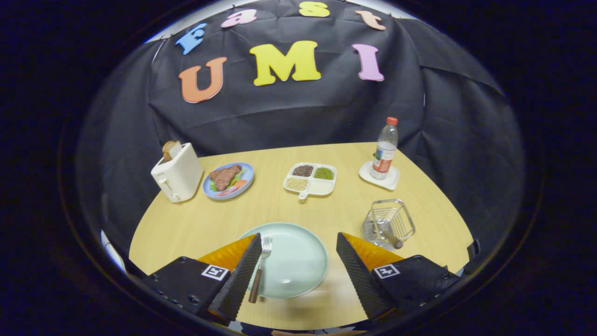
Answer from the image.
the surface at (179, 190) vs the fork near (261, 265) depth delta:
4.8 in
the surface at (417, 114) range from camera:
26.7 in
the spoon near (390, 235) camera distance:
7.5 in
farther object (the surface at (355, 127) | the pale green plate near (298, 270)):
The surface at (355, 127)
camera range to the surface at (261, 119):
29.7 in
